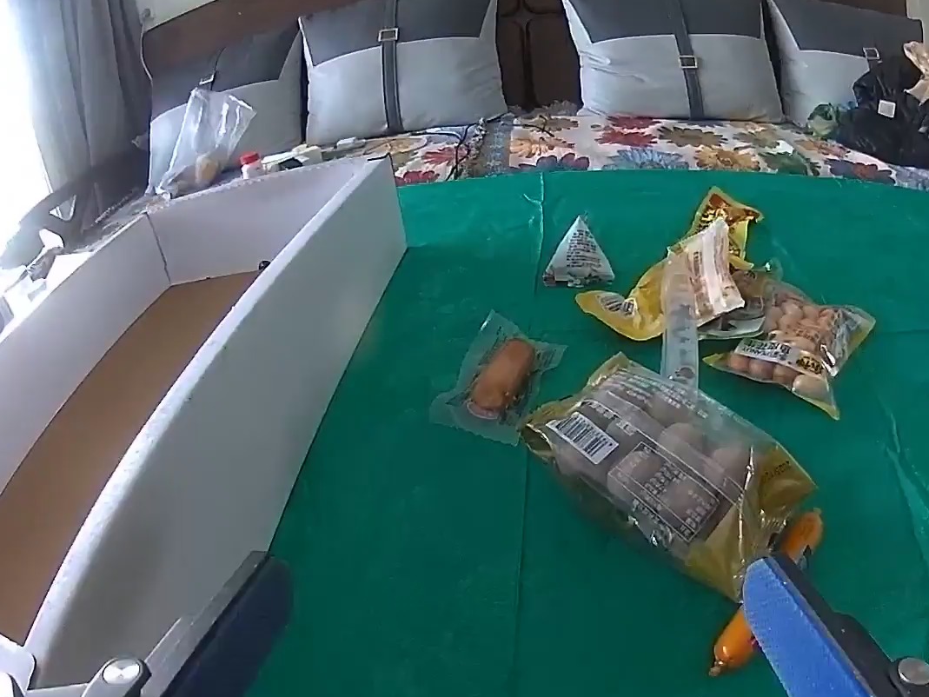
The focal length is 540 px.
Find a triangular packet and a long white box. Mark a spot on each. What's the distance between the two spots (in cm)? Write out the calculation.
Triangular packet: at (578, 252), depth ≈ 41.7 cm
Long white box: at (176, 429), depth ≈ 18.9 cm
Gap in the image plane ≈ 23.1 cm
Depth gap = 41.7 − 18.9 = 22.8 cm
Straight-line distance = √(gap in the image plane² + depth gap²) = √(23.1² + 22.8²) = 32.5 cm
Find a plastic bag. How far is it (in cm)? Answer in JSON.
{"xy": [208, 138], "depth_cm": 120.4}
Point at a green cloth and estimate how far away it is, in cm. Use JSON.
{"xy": [421, 629], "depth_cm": 22.1}
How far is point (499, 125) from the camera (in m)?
1.197
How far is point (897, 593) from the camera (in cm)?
19.9
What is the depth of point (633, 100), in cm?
119.4
